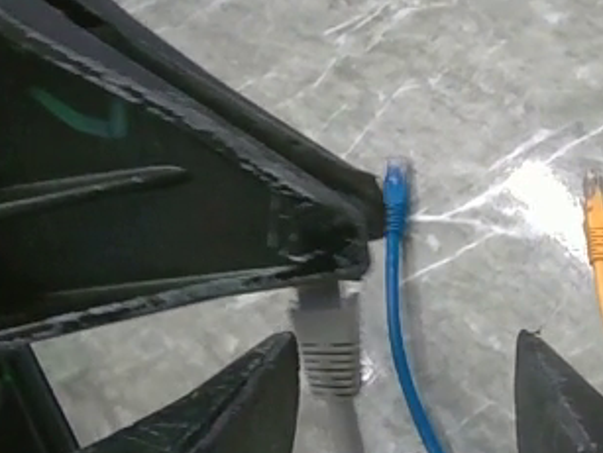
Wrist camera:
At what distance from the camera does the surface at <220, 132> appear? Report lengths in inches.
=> Approx. 5.5 in.
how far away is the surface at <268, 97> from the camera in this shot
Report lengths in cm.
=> Approx. 45.6 cm.
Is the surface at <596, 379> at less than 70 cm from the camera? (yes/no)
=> Yes.
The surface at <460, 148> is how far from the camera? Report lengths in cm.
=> Approx. 38.2 cm.
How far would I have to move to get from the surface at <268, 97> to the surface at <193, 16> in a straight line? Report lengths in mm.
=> Approx. 92 mm.
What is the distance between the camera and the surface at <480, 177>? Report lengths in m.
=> Approx. 0.371 m.
